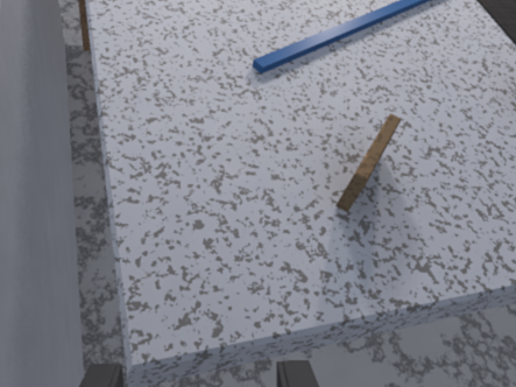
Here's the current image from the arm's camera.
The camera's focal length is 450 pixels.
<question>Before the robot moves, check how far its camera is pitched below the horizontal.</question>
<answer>51 deg.</answer>
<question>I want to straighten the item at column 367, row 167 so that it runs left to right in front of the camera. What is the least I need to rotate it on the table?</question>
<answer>60 deg.</answer>
